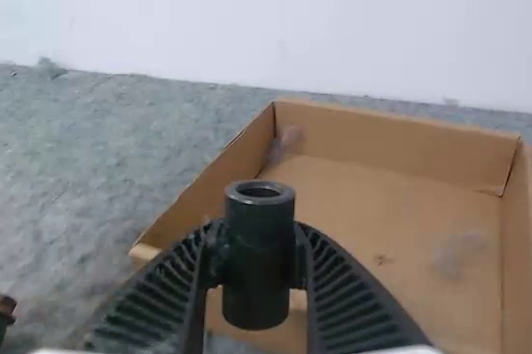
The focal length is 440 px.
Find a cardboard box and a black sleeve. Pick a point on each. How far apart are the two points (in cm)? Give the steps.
Cardboard box: pixel (394, 135), depth ≈ 28.2 cm
Black sleeve: pixel (258, 247), depth ≈ 10.8 cm
Difference across the image ≈ 8.2 cm
Depth difference = 28.2 − 10.8 = 17.4 cm
Straight-line distance = √(difference across the image² + depth difference²) = √(8.2² + 17.4²) = 19.2 cm
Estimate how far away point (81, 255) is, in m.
0.247
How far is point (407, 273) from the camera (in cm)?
22.8
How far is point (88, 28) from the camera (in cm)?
44.3
